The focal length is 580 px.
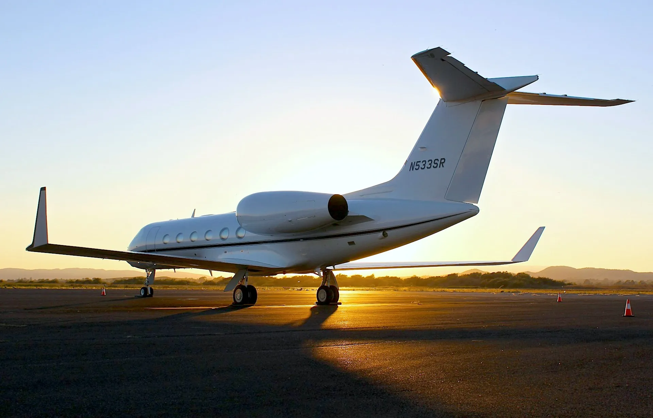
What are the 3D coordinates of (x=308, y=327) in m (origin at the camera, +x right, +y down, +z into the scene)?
(-0.32, 2.11, 10.30)

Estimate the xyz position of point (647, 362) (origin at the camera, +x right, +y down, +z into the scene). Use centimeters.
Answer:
(355, 169, 636)

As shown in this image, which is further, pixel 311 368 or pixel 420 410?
pixel 311 368

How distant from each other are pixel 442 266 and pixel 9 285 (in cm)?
3917

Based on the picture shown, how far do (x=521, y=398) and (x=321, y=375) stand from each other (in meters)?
1.82

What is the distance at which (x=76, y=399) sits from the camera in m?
4.28

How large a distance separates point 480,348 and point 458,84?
751cm

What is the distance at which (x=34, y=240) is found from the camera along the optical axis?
43.9 feet

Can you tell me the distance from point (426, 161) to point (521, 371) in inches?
368

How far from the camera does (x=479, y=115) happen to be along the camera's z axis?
13.6m

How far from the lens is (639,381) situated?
17.1ft

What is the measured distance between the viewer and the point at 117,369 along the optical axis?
18.3ft

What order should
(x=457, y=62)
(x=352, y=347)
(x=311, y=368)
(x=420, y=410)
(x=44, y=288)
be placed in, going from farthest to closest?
1. (x=44, y=288)
2. (x=457, y=62)
3. (x=352, y=347)
4. (x=311, y=368)
5. (x=420, y=410)

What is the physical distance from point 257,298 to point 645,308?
13.8 m

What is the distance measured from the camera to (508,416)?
3891 mm

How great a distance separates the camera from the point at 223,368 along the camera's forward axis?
5.73 meters

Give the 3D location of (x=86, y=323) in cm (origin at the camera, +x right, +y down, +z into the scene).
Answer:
(-433, 207, 1040)

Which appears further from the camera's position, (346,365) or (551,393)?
(346,365)

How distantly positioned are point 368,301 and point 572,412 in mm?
16954

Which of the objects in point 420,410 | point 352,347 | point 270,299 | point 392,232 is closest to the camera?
point 420,410

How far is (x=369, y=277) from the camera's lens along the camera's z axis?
69.4 meters

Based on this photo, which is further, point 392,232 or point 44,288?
point 44,288

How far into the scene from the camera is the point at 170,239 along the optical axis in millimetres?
22719
